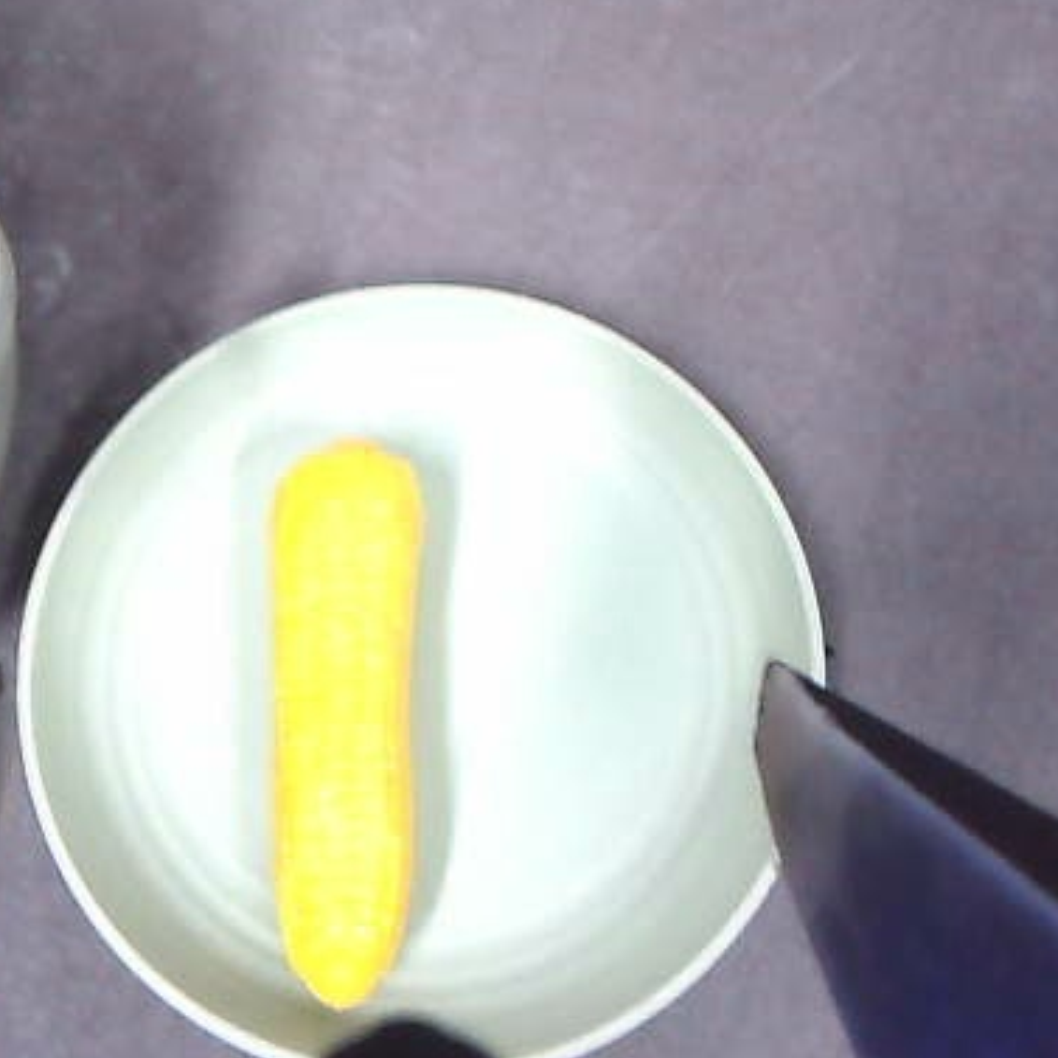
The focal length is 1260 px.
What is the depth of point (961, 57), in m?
0.397
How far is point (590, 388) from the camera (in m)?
0.350
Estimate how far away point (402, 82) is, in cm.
40.9
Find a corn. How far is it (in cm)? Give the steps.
Pixel: (349, 498)
Opposite edges: (347, 442), (347, 1006)
Span in the image = 1006 - 442 = 564 px
Physical span: about 13.4 cm
Distance = focal length * physical span / span in the image = 1260 * 13.4 / 564 = 29.9 cm
